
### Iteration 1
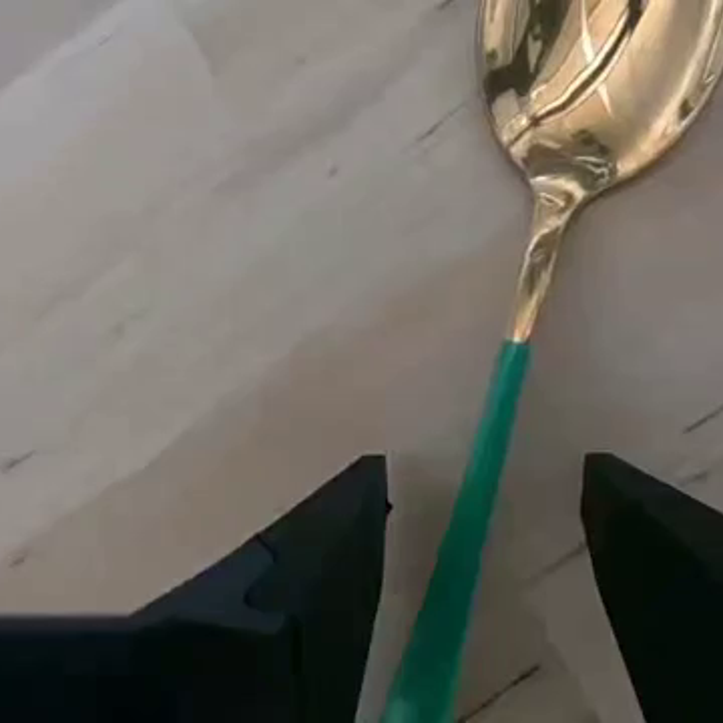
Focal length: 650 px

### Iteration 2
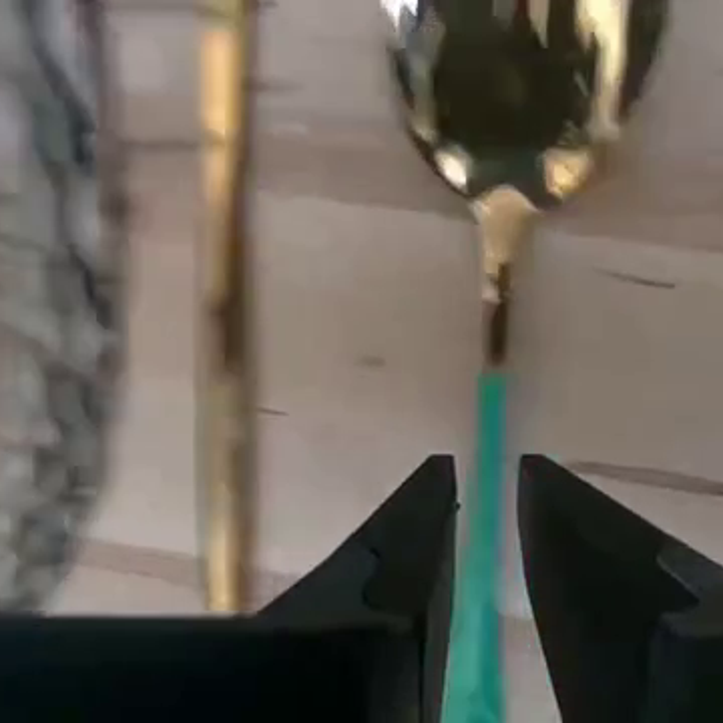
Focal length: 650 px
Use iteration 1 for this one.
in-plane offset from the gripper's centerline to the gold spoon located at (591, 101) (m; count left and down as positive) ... -0.018, -0.060
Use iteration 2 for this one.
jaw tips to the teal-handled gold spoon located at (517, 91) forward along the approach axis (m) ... 0.021
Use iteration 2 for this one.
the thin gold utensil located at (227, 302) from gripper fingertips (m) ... 0.062
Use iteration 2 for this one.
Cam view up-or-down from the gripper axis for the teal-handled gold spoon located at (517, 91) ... up
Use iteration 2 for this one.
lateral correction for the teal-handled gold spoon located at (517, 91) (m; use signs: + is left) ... -0.006
